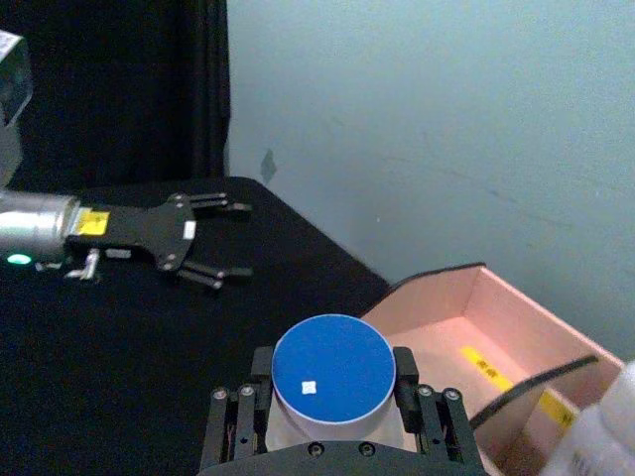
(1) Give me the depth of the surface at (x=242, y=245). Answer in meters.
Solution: It's 0.595 metres away.
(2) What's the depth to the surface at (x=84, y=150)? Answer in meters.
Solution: The depth is 0.817 metres.
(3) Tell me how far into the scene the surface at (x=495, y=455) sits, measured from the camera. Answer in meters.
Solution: I'd estimate 0.254 metres.
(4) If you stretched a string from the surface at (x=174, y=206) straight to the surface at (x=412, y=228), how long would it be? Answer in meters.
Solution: They're about 0.292 metres apart.
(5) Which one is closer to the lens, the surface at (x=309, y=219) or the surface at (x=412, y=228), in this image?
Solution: That's the surface at (x=412, y=228).
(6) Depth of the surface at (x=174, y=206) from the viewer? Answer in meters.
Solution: Roughly 0.353 metres.
